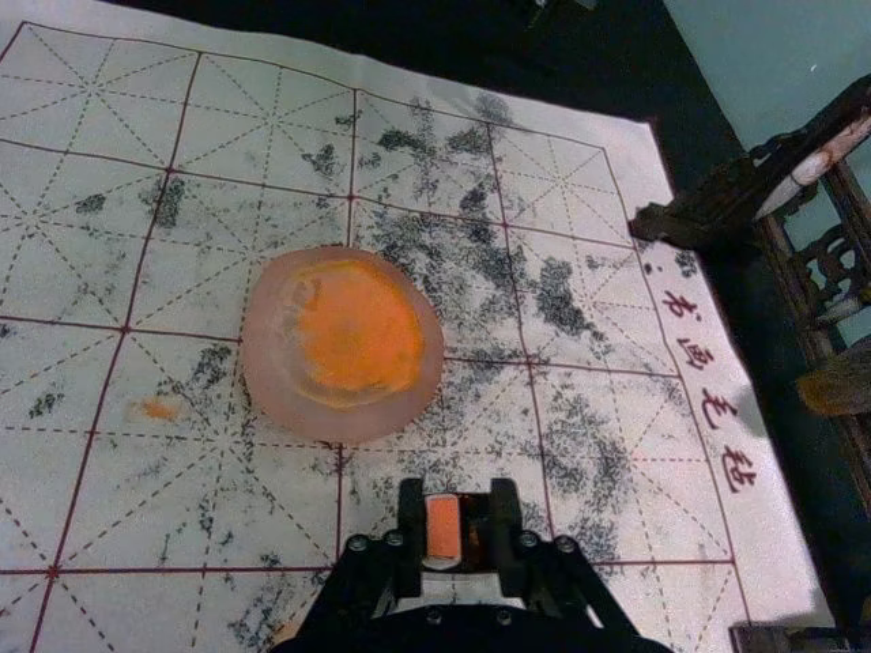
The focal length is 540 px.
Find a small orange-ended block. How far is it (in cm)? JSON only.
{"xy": [442, 506], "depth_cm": 15.5}
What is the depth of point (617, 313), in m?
0.331
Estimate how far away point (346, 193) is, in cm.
31.6
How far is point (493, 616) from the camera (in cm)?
10.6
